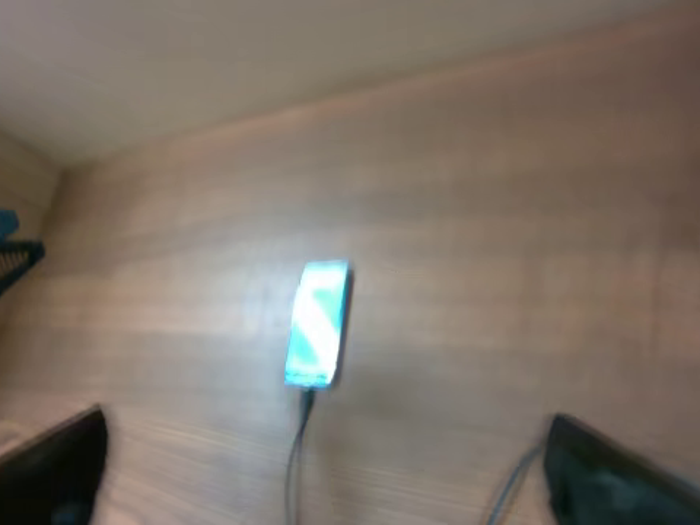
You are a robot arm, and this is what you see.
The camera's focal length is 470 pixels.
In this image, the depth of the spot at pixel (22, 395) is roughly 810 millimeters.
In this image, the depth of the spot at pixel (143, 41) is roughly 667 millimeters.
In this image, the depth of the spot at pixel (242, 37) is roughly 643 millimeters.
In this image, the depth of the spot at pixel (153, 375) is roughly 680 millimeters.
